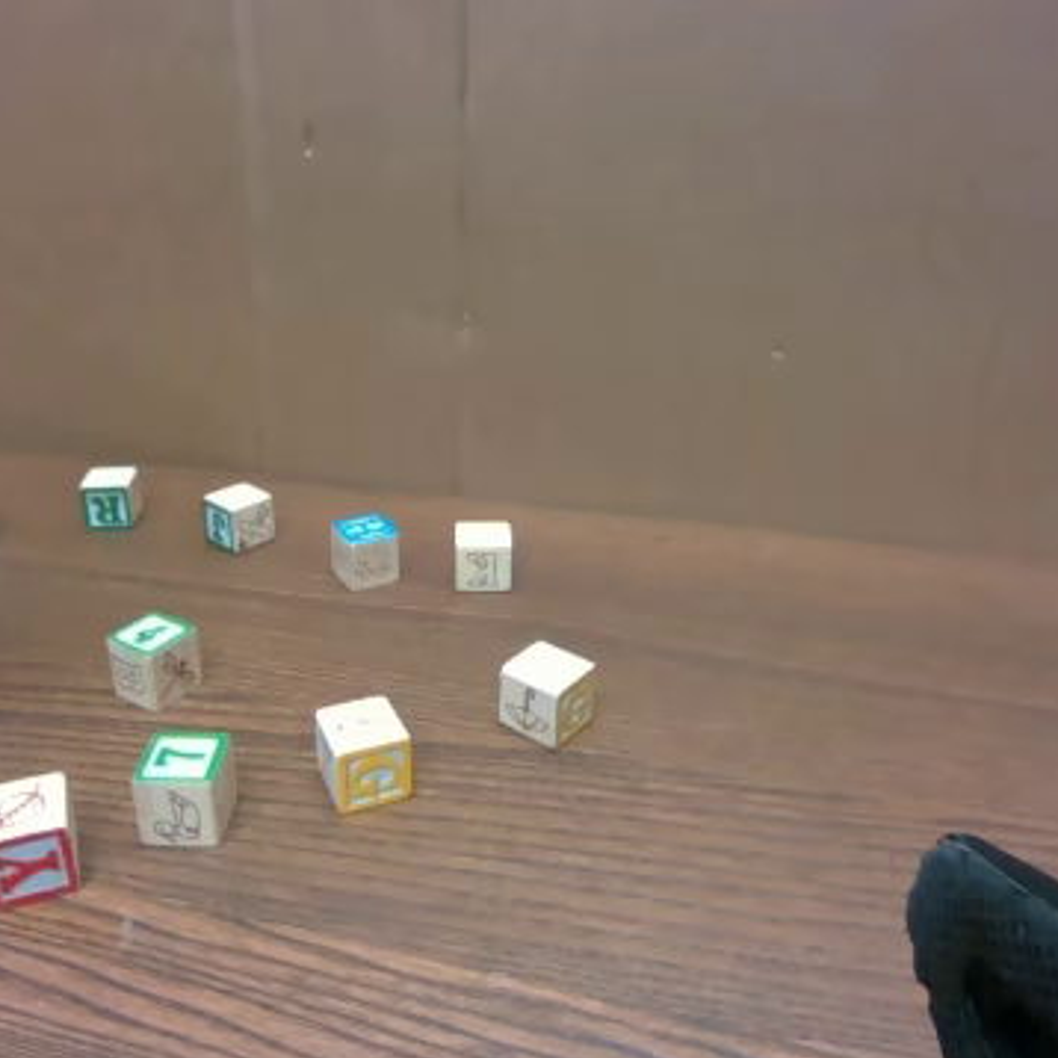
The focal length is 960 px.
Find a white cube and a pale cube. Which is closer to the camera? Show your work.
White cube: at (545, 695), depth ≈ 40.0 cm
Pale cube: at (184, 772), depth ≈ 34.4 cm
Comparison: 34.4 < 40.0
Closer: pale cube
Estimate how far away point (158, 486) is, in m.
0.667
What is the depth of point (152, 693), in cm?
42.5
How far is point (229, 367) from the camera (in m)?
0.669
